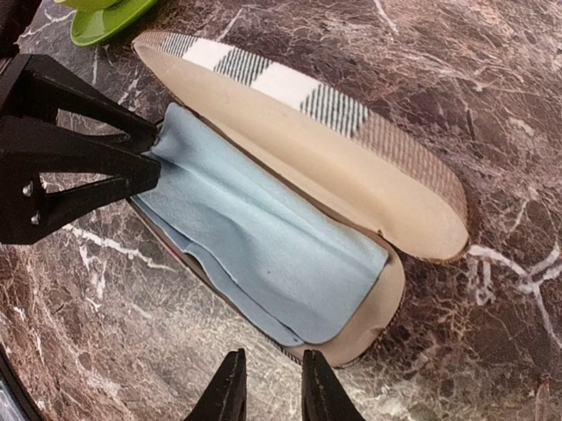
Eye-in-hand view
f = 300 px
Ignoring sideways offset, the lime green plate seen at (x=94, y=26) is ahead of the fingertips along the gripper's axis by 0.215 metres.
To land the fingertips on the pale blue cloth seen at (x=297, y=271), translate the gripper 0.010 metres right, 0.007 metres up and 0.045 metres forward.
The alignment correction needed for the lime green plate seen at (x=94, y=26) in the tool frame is 0.176 metres left and 0.155 metres up.
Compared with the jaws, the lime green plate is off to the left.
